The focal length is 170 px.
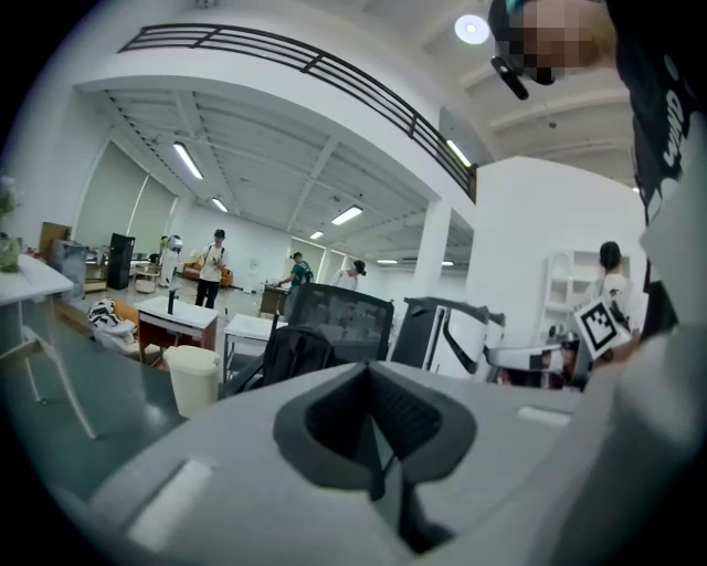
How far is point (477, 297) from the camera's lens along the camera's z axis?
2.153 metres

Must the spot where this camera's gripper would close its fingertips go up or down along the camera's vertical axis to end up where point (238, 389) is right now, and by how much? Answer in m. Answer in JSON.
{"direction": "down", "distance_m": 0.267}

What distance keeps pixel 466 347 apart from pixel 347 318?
0.919 meters

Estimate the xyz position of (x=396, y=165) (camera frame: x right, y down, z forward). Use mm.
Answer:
(412, -1274, 1625)

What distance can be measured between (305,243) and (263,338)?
5277mm

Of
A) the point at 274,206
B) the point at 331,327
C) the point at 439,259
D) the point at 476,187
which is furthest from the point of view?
the point at 274,206

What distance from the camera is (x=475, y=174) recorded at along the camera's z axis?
2.612 m

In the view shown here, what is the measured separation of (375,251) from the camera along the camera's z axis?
577.9 cm

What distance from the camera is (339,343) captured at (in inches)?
30.06

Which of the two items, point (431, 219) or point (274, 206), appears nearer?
point (431, 219)

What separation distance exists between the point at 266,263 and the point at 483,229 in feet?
20.225

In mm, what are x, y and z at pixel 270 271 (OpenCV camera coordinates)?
(-3162, -278, 5499)

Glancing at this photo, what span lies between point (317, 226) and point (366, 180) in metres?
3.208

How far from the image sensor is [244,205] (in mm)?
4385

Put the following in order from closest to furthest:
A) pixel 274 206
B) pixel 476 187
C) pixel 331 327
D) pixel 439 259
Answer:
1. pixel 331 327
2. pixel 439 259
3. pixel 476 187
4. pixel 274 206

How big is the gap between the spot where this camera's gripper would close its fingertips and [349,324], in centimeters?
71.5

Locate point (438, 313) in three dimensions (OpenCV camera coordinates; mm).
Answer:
(624, 271, 1231)

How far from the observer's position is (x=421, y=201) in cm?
264.5

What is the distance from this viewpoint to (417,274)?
2084 millimetres

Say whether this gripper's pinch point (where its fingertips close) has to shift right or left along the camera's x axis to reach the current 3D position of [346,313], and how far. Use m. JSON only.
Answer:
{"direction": "left", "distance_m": 0.072}

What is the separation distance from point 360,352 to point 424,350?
28.90 inches

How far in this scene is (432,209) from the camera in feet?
6.953

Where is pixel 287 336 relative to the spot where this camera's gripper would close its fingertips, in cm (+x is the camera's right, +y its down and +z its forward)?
(-20.4, 10.5, 31.3)

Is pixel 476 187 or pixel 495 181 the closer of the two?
pixel 495 181

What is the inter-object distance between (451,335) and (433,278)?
958 millimetres

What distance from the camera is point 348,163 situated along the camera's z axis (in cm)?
210.5

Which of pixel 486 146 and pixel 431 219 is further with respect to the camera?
pixel 486 146
